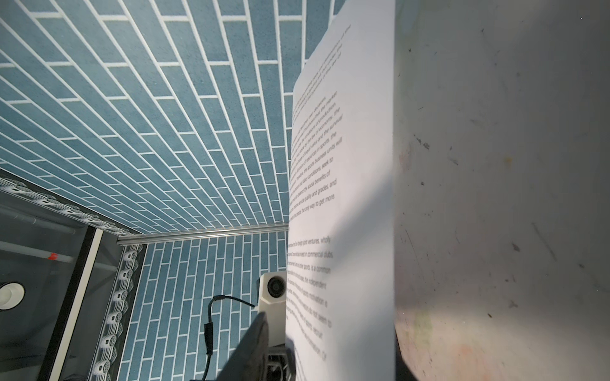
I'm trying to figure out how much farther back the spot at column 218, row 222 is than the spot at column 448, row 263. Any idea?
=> The offset in depth of the spot at column 218, row 222 relative to the spot at column 448, row 263 is 79.0 centimetres.
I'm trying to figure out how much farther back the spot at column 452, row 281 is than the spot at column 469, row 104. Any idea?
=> The offset in depth of the spot at column 452, row 281 relative to the spot at column 469, row 104 is 2.5 centimetres.
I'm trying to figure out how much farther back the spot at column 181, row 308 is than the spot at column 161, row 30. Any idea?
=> The offset in depth of the spot at column 181, row 308 relative to the spot at column 161, row 30 is 58.9 centimetres.
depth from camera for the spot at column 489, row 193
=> The range from the camera to the spot at column 489, row 193 is 13.5 centimetres.
